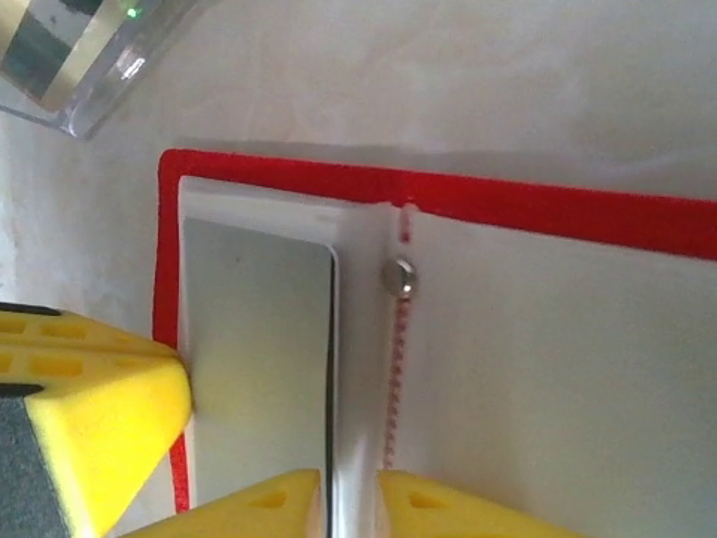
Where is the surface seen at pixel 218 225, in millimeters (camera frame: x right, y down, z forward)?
(-29, -9, 121)

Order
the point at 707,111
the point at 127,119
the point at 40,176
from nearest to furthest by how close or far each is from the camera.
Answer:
the point at 707,111, the point at 127,119, the point at 40,176

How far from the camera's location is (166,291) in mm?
156

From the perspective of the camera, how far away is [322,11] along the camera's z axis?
0.105 m

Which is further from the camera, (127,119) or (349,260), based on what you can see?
(127,119)

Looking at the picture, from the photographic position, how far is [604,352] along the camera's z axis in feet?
0.234

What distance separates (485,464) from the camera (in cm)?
8.3

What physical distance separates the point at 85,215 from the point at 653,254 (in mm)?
177

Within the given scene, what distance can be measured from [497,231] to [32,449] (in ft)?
0.286

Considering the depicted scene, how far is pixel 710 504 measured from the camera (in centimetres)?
6.4

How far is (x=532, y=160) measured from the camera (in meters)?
0.080

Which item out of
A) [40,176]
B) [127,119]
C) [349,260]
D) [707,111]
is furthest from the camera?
[40,176]

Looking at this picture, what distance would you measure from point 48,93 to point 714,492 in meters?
0.181

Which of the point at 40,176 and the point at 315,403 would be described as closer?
the point at 315,403

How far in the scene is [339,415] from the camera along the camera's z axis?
0.336 feet

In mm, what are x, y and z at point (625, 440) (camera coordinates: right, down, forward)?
(32, 21, 71)

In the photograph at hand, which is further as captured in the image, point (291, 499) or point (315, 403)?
point (315, 403)

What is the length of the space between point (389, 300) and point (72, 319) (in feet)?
0.296

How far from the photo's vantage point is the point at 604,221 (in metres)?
0.072

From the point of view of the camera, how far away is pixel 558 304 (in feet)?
0.242

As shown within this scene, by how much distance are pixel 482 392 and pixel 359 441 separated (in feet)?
0.091

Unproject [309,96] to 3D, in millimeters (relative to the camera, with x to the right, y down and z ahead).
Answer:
(-9, -32, 110)
